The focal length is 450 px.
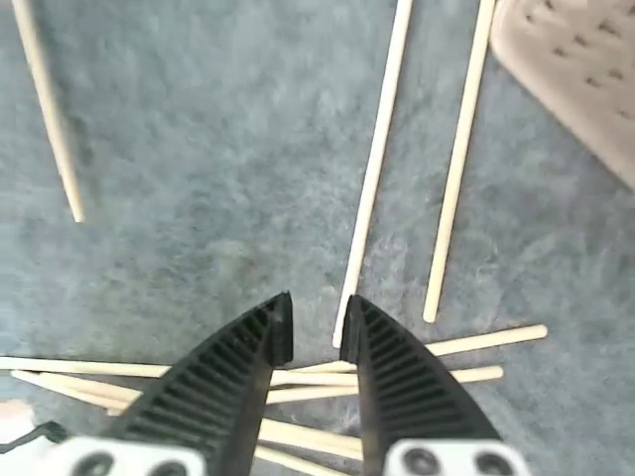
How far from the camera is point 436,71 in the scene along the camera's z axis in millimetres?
194

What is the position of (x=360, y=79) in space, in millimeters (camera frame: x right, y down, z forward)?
(21, -67, 198)

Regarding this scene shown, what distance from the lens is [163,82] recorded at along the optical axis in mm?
206

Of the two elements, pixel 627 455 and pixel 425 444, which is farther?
pixel 627 455

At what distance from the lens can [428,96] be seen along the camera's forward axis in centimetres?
19.6

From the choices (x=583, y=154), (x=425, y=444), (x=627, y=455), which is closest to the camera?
(x=425, y=444)

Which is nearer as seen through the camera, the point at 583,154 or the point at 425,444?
the point at 425,444

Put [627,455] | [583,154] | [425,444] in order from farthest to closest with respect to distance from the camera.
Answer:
[627,455], [583,154], [425,444]

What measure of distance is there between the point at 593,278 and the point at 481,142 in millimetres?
80

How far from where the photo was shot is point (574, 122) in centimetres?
18.9

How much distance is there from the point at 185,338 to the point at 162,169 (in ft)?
0.275

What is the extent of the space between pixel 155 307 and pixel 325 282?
8.6 centimetres

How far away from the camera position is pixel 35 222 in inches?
8.78

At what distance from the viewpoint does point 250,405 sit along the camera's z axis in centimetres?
9.5

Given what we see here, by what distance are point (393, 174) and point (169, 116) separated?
106mm

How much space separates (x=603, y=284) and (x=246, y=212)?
0.542 ft

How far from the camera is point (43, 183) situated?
0.720 feet

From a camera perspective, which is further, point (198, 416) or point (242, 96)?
point (242, 96)

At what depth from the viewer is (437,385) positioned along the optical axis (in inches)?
3.73

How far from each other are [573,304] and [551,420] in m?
0.059

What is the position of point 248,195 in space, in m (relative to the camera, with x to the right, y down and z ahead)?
(-0.030, -0.017, 0.210)

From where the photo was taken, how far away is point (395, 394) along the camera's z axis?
93 millimetres

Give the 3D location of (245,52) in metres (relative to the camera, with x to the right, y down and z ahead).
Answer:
(-0.030, -0.080, 0.200)
